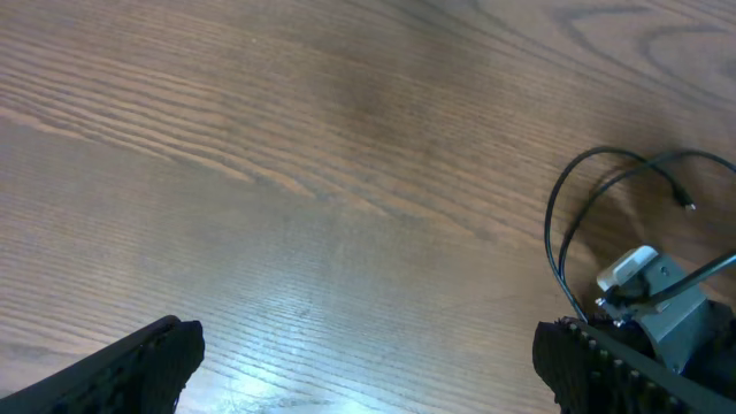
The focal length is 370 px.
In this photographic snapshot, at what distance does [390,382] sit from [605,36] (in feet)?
1.378

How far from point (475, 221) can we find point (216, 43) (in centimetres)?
30.7

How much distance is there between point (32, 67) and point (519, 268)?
0.503m

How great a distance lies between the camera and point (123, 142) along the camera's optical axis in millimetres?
348

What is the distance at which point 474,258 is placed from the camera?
0.368 metres

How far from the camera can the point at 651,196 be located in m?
0.386

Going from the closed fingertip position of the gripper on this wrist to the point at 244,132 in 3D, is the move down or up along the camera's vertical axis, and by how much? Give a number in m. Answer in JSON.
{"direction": "up", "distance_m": 0.105}

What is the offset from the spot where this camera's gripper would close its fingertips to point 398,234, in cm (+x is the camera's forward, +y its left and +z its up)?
(26.8, -2.8, 0.8)

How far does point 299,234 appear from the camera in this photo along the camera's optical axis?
356 mm

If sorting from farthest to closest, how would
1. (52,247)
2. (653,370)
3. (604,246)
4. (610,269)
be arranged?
1. (604,246)
2. (52,247)
3. (610,269)
4. (653,370)

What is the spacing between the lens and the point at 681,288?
10.24 inches

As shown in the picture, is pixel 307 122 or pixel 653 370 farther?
pixel 307 122

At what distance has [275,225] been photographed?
355mm

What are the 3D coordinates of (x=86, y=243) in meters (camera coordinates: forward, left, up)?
(0.341, 0.262, -0.033)

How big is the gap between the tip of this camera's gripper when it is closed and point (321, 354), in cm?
28.0

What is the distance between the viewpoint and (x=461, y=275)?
1.200 ft

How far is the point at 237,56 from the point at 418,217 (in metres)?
0.235

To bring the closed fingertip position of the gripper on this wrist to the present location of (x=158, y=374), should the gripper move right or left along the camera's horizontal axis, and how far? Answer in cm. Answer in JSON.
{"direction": "left", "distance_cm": 4.3}

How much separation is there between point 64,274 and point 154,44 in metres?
0.230

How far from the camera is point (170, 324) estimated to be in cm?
8.4

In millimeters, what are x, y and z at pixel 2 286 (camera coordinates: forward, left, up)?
(333, 331, -71)

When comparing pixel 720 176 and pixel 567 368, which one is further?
pixel 720 176

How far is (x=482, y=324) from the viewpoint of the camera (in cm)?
36.4

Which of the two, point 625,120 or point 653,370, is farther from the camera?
point 625,120

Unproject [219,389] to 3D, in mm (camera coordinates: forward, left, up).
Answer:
(343, 140, -168)

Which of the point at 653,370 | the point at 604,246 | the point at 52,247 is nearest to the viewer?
the point at 653,370

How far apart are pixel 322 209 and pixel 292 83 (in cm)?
12.7
